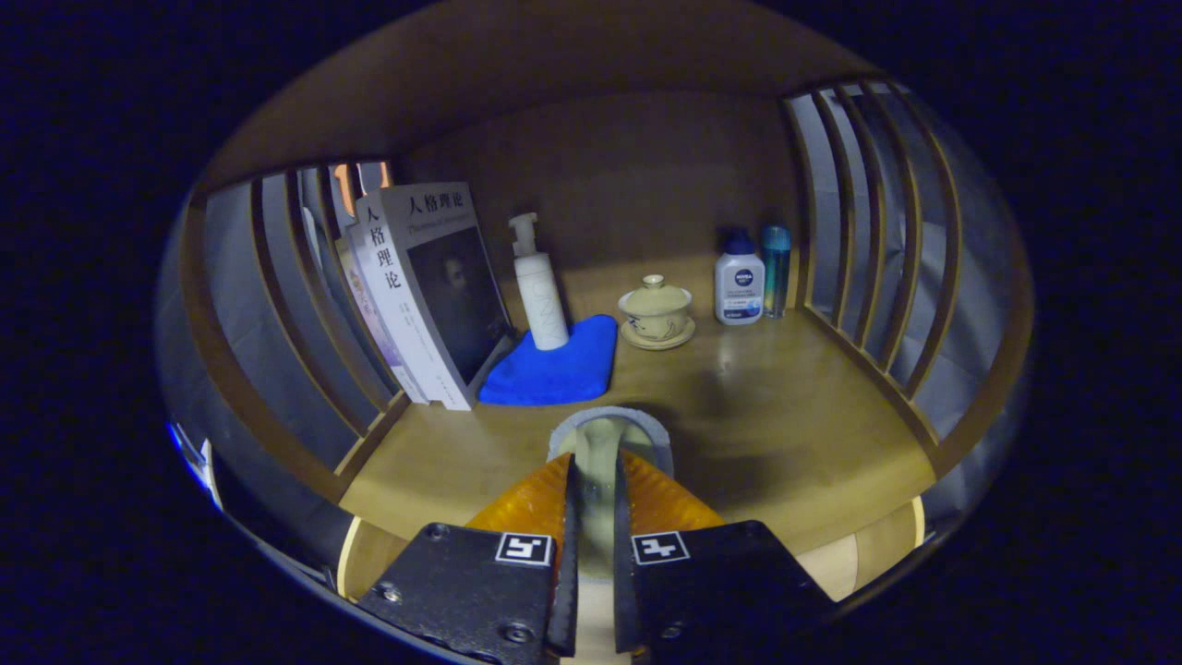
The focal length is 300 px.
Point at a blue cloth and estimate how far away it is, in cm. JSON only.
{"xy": [564, 375], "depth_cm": 29.1}
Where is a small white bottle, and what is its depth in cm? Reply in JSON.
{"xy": [741, 266], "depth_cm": 31.2}
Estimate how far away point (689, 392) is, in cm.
26.8
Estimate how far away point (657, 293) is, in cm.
32.5
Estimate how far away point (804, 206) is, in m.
0.264
